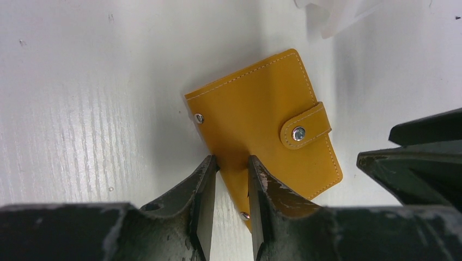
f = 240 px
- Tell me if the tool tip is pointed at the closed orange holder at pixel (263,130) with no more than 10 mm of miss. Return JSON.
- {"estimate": false}
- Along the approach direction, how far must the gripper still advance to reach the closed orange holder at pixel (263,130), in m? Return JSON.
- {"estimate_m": 0.015}
